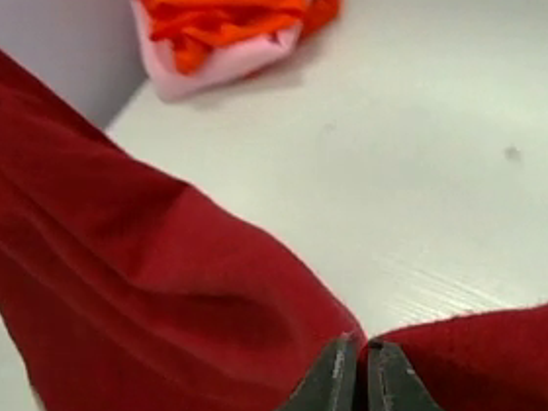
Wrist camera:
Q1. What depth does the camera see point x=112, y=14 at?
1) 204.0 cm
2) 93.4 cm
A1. 2)

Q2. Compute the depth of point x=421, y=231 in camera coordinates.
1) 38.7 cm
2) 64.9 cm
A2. 2)

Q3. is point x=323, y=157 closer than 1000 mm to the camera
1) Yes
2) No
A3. 1)

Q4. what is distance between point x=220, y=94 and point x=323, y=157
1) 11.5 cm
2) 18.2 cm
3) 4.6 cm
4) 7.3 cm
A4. 2)

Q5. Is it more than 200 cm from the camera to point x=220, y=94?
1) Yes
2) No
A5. 2)

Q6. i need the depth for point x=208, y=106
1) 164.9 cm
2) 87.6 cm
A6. 2)

